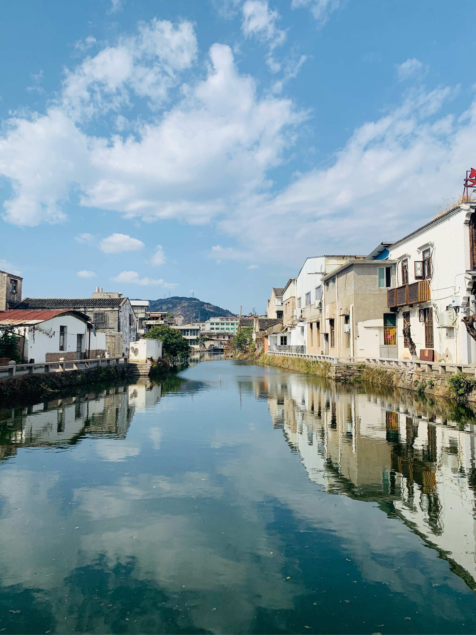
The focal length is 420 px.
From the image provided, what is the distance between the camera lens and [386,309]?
3081 centimetres

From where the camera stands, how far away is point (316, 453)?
1059cm

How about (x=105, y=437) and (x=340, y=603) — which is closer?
(x=340, y=603)

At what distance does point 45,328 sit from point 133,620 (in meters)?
26.2

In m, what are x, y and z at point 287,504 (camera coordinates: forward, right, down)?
(7.30, 0.86, 3.27)

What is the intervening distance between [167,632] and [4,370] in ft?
72.4

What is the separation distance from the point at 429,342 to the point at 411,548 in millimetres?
20303

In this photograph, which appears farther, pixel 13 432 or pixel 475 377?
pixel 475 377

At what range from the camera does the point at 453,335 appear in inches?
837

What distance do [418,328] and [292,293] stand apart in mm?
33911

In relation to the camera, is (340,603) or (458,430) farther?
(458,430)

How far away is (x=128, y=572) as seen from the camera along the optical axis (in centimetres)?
524

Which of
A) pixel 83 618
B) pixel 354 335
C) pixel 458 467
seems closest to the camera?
pixel 83 618

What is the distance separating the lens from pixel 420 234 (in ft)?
82.4

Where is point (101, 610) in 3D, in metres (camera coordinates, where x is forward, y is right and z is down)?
(4.54, -1.49, 3.18)

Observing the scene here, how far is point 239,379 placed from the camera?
3409cm

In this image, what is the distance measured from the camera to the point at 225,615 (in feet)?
14.6

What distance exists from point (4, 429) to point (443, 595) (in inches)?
529

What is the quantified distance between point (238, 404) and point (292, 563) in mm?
14433

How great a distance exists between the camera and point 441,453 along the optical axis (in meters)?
10.4

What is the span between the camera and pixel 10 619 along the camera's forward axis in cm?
438

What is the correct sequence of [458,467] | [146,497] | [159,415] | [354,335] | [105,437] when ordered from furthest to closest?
[354,335], [159,415], [105,437], [458,467], [146,497]

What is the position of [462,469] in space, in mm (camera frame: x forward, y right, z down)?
(9219, 4964, 3348)
